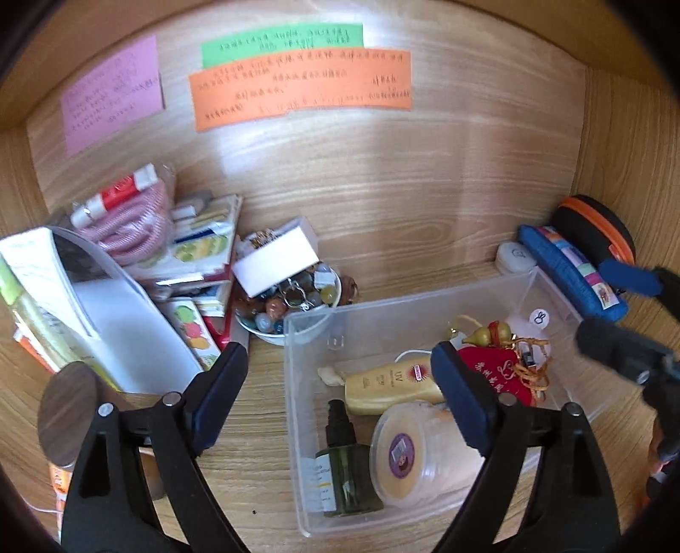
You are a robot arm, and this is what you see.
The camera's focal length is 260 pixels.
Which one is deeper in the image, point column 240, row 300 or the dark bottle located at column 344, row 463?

point column 240, row 300

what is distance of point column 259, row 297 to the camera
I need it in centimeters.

23.3

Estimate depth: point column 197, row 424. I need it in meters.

0.062

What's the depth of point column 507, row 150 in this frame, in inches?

9.8

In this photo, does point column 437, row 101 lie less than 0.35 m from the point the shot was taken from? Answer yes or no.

yes

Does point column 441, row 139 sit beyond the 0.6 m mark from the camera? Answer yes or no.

no

